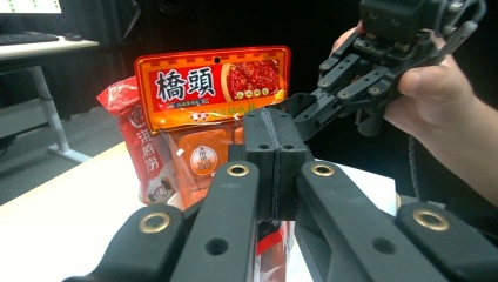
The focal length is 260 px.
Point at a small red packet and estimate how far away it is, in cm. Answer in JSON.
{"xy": [202, 86], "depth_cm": 29.9}
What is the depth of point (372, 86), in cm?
19.4
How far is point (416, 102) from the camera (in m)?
0.24
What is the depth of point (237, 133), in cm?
32.5
